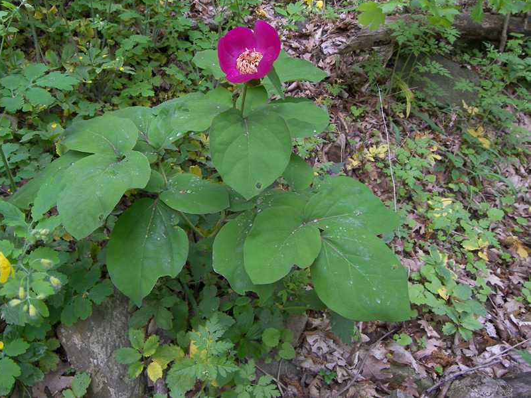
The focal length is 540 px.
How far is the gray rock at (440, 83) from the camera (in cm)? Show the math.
Opposite edges: (397, 59), (476, 98)
Real size ≈ 27.2 cm
Size in pixels = √((476 - 397)² + (98 - 59)²) = 88 px
Distance from the camera = focal length × real size / size in pixels = 540 × 27.2 / 88 = 166.9 cm
